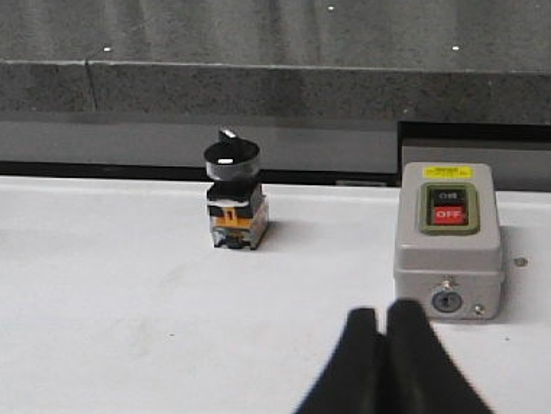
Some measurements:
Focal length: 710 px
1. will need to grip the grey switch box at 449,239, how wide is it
around 5.5 centimeters
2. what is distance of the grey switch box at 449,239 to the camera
around 38.2 centimeters
